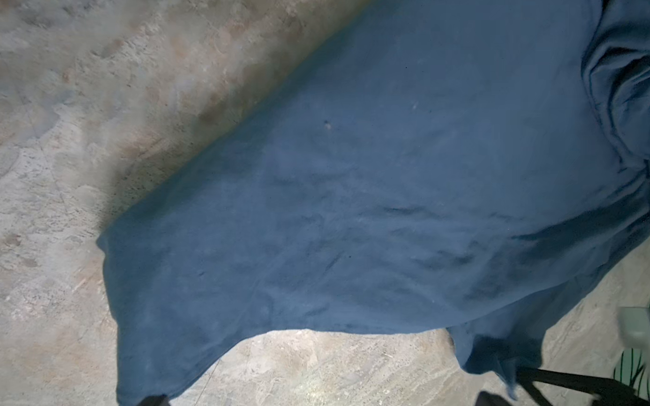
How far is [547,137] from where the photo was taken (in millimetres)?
283

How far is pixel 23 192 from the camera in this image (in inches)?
6.17

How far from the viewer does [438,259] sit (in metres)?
0.27

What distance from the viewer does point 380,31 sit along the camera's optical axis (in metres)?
0.20

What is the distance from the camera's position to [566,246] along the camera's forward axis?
324mm

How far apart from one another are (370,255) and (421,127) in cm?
9.3

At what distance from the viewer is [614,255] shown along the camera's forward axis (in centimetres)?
38.8

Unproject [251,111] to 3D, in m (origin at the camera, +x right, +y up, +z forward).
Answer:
(-0.043, 0.049, 0.187)

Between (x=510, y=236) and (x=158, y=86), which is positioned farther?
(x=510, y=236)

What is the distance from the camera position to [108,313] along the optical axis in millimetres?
183

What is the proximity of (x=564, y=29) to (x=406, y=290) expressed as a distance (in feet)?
0.74

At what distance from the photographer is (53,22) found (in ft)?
0.49

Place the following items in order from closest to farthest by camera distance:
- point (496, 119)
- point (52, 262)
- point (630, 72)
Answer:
1. point (52, 262)
2. point (496, 119)
3. point (630, 72)

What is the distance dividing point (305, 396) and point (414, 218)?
0.556 feet

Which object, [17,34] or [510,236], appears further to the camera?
[510,236]

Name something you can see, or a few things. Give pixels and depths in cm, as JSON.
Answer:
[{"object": "t-shirt", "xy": [387, 177], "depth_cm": 22.2}]

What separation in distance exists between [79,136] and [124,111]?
0.03 meters

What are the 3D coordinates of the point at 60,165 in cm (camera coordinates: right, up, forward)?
(-13.5, 1.7, 16.0)
